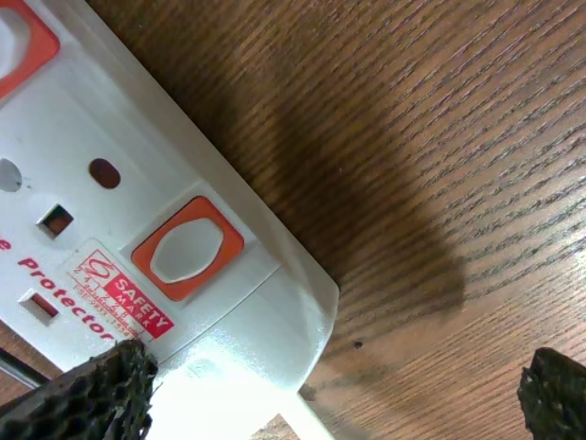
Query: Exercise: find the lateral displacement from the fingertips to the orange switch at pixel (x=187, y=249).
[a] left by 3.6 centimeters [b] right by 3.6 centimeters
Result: a
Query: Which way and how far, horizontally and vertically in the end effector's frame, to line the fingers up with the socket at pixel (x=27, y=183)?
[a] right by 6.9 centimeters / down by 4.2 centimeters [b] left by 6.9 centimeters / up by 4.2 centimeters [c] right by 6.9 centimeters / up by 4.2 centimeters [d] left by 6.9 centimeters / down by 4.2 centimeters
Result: b
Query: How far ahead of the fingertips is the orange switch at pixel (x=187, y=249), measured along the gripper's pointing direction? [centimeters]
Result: 0.9 centimeters
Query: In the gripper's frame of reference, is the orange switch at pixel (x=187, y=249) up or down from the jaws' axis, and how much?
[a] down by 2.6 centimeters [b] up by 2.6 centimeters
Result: b
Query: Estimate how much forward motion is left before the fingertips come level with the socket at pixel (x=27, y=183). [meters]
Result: 0.009 meters
